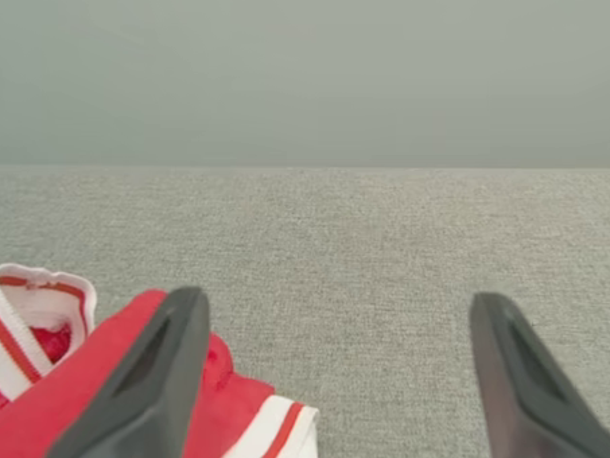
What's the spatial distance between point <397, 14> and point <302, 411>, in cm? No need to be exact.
~43 centimetres
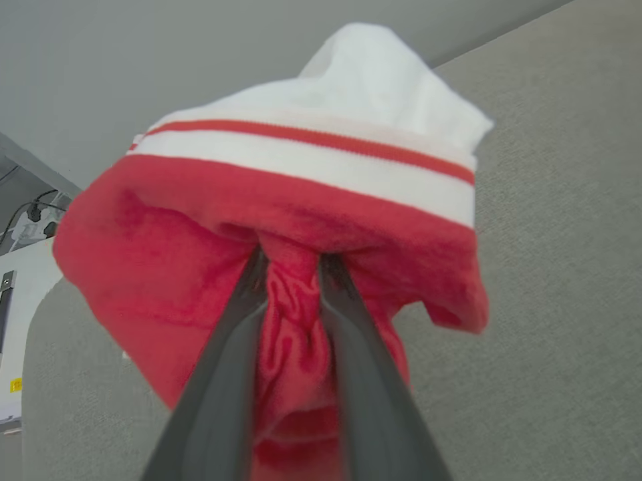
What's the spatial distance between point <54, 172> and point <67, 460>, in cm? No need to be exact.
~42 centimetres
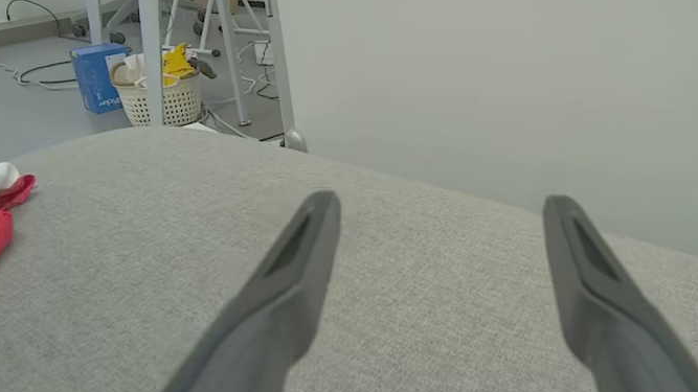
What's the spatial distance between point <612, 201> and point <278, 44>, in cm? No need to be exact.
~52 centimetres
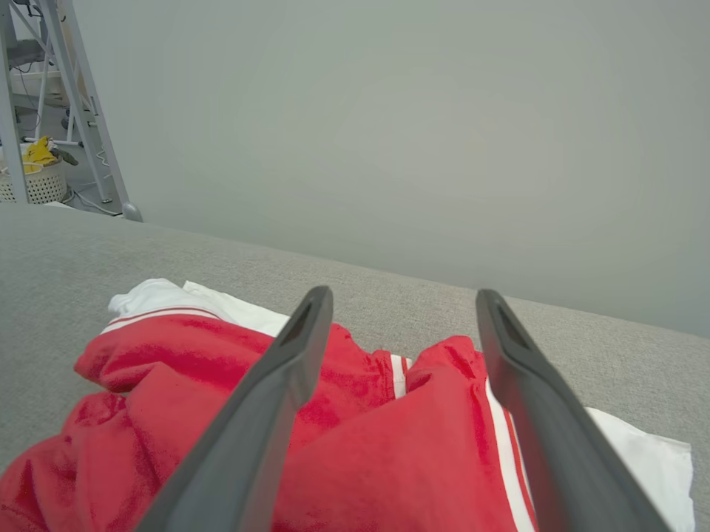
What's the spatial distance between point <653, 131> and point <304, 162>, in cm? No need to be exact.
~49 centimetres
